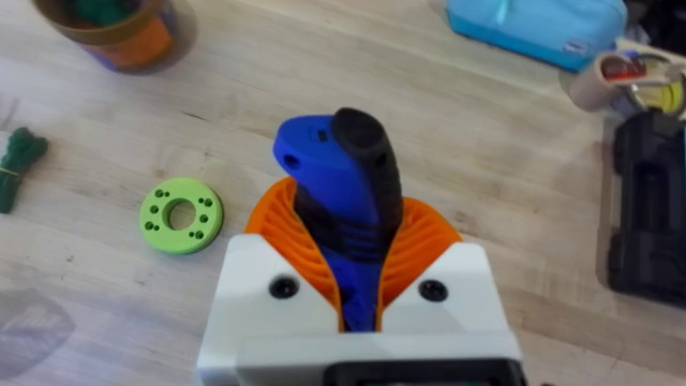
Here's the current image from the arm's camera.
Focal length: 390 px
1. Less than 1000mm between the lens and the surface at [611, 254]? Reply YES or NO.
YES
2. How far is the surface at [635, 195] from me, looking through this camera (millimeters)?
about 493mm
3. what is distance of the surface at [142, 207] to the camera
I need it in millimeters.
about 446mm
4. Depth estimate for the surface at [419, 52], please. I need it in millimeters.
about 564mm
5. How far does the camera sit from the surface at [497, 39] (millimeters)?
about 559mm
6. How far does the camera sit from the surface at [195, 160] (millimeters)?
about 488mm
